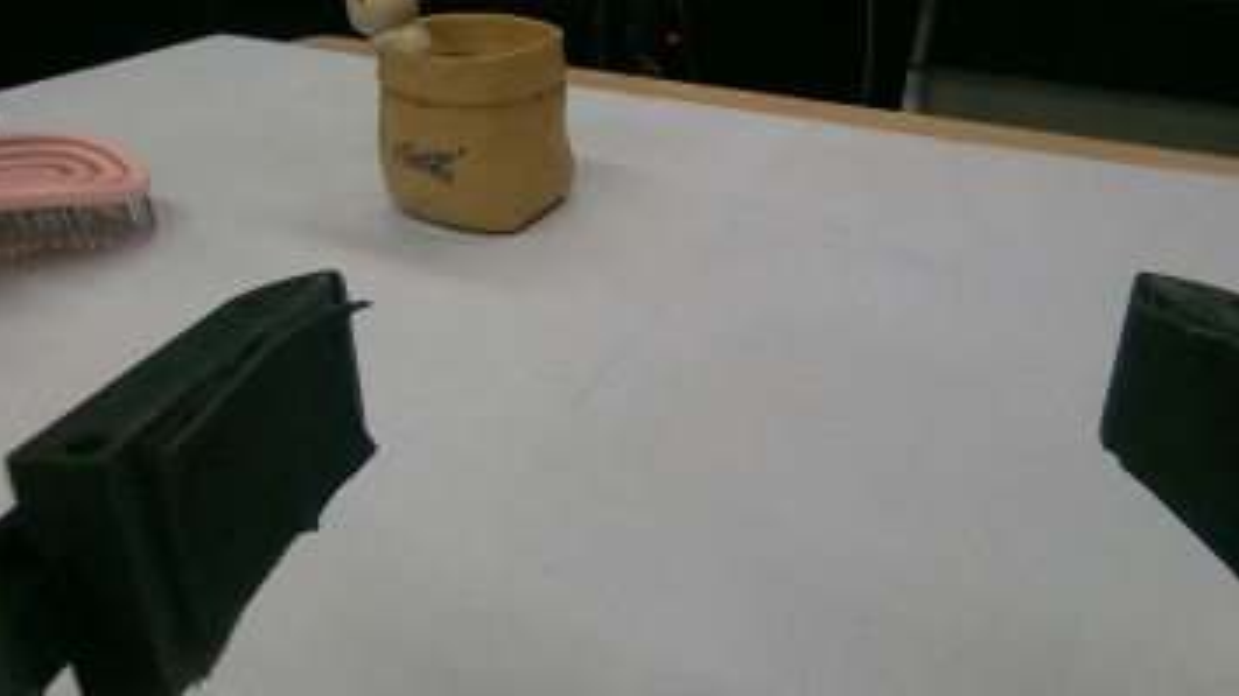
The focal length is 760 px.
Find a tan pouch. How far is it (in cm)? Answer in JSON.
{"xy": [474, 124], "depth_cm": 30.0}
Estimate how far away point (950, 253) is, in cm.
31.5
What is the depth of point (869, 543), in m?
0.188
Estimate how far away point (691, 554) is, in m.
0.185
